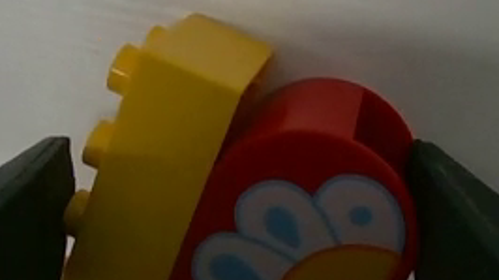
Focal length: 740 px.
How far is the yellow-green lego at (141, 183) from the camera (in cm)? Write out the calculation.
Physical span ≈ 2.1 cm
Edges: (83, 158), (194, 206)
Apparent span = √((194 − 83)² + (206 − 158)²) = 121 px
Distance = focal length × physical span ÷ apparent span = 740 × 2.1 ÷ 121 = 12.8 cm
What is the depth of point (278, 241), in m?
0.12
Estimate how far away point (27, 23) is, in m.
0.16
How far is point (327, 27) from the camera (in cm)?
14.5
